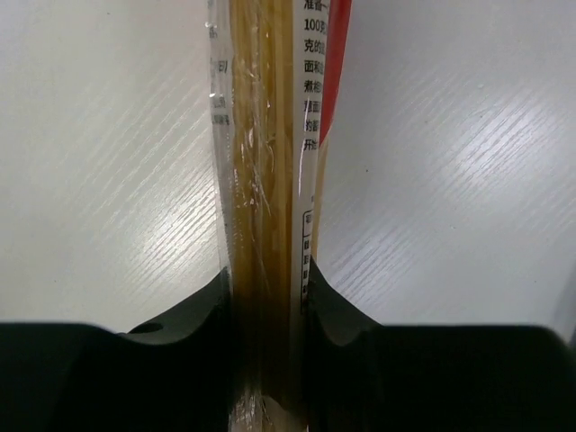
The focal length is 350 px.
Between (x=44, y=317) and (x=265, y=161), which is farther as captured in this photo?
(x=44, y=317)

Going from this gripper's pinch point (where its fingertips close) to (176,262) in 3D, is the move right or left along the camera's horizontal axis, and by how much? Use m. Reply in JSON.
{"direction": "left", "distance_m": 0.049}

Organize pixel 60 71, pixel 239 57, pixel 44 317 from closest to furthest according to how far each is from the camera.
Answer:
pixel 239 57
pixel 60 71
pixel 44 317

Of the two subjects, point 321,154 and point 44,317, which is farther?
point 44,317

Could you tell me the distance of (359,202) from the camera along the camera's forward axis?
168 mm

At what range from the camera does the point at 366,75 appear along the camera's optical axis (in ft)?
0.501

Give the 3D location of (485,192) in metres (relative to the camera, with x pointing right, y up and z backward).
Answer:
(0.095, 0.013, -0.169)

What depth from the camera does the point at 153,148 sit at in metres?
0.158

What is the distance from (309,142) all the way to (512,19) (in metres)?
0.125

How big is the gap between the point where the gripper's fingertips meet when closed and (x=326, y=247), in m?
0.035

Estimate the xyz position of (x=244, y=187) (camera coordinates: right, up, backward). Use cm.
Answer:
(-1.1, 0.8, -9.2)

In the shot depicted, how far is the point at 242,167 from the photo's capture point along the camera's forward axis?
0.091 metres

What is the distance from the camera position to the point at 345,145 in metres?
0.161

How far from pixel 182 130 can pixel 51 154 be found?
6.0cm

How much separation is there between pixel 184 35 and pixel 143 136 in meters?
0.046

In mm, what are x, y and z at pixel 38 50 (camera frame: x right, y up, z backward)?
(-104, 70, -146)

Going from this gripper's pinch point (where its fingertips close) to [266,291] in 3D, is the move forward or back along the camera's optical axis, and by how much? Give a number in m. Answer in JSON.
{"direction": "back", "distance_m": 0.054}

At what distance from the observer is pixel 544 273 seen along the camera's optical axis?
0.182 metres

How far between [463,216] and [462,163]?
0.086 feet

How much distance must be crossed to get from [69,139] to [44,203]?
33 mm

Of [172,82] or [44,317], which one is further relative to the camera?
[44,317]

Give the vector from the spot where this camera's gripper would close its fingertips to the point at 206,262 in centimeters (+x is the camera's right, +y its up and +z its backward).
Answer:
(-3.4, -0.5, -2.5)

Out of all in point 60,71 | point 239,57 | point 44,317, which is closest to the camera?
point 239,57

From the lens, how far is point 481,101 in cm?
15.7

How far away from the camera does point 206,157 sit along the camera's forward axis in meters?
0.160

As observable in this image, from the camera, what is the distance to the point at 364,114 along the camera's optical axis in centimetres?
15.7

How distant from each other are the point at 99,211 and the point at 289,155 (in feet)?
0.388
